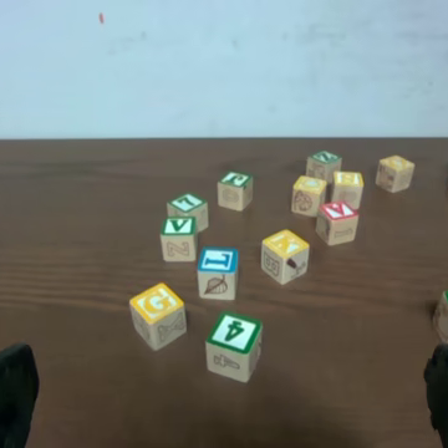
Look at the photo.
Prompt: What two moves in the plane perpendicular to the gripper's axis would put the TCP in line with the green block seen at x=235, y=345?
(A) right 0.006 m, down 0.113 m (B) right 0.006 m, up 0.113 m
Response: (A) right 0.006 m, down 0.113 m

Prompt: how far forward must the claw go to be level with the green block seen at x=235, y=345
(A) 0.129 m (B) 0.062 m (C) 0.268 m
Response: (A) 0.129 m

